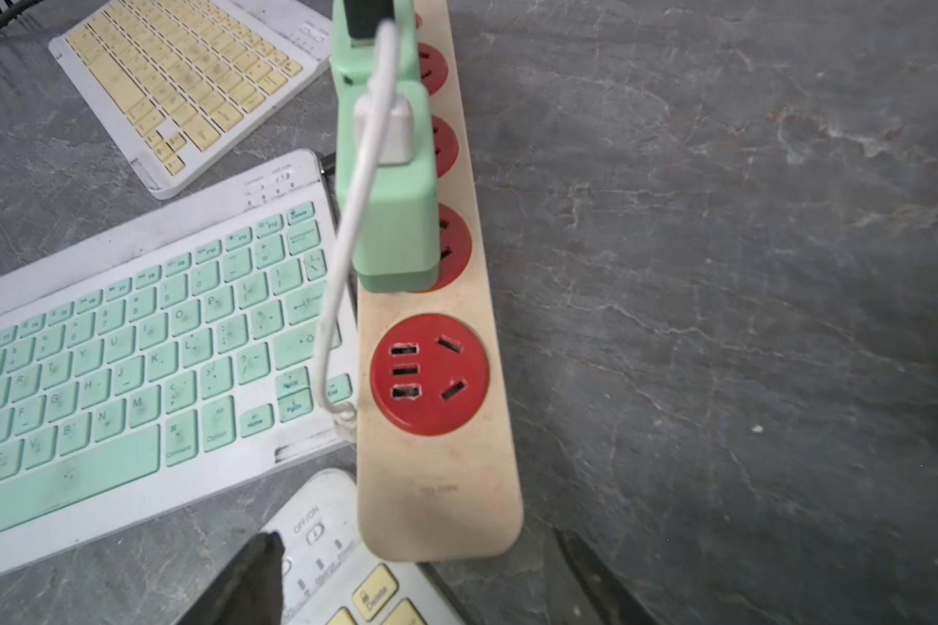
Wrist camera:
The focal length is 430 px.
Which horizontal direction does the cream power strip at x=440, y=502 take toward the green-keyed keyboard at x=153, y=370 in this image, right or left? Answer: left
Relative to the green charger at x=397, y=240, tell me if the green-keyed keyboard at x=153, y=370 is right or left in the image. Answer: left
To get to the green charger at x=397, y=240, does the green-keyed keyboard at x=153, y=370 need to travel up or down in the frame? Answer: up
If someone dragged the green-keyed keyboard at x=153, y=370 to the cream power strip at x=440, y=502, would that drag bring the object closer to the camera or farther from it? Answer: closer
